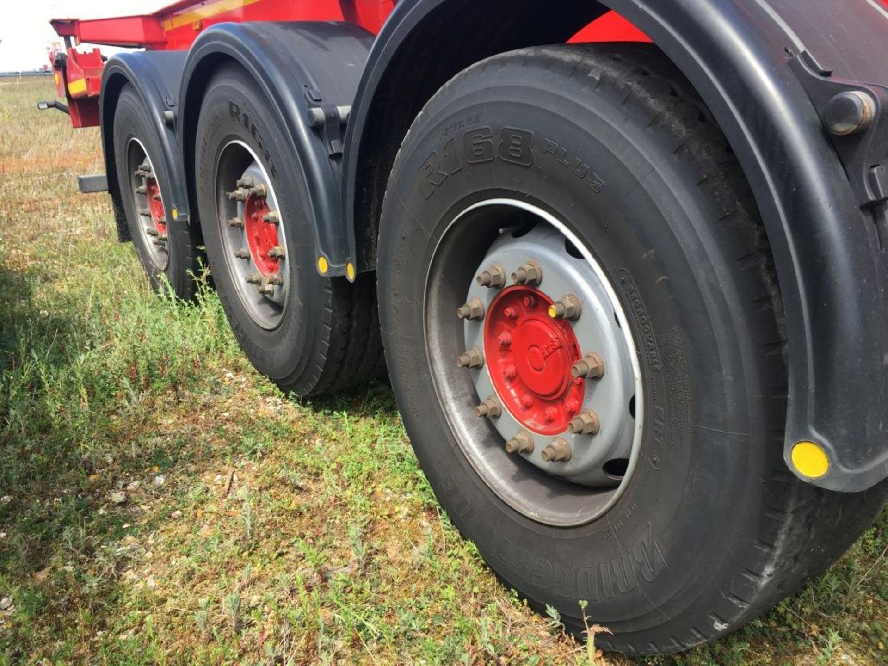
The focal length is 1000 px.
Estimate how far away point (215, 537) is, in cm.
239.3
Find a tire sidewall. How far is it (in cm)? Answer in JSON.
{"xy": [658, 312], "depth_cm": 167.9}
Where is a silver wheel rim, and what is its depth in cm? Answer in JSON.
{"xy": [600, 396], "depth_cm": 188.3}
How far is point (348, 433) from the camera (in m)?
2.807
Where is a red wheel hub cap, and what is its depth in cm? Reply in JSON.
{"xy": [532, 360], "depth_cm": 202.6}
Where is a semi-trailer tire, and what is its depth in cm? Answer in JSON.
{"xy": [274, 251], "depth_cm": 281.6}
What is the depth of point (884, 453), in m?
1.525
